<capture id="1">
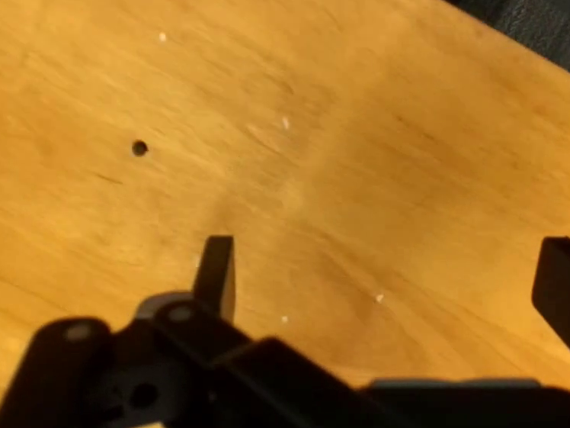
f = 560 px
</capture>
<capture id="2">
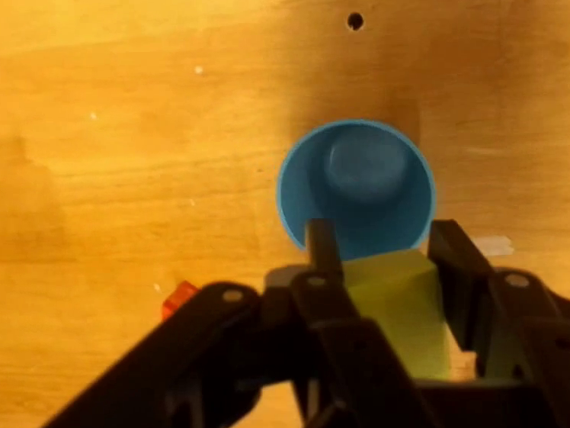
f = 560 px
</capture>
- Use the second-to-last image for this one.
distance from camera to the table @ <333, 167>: 0.319 meters
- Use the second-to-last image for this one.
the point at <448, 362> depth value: 0.336 meters
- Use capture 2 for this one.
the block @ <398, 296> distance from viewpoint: 0.150 meters
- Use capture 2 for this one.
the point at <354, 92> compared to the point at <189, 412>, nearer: the point at <189, 412>
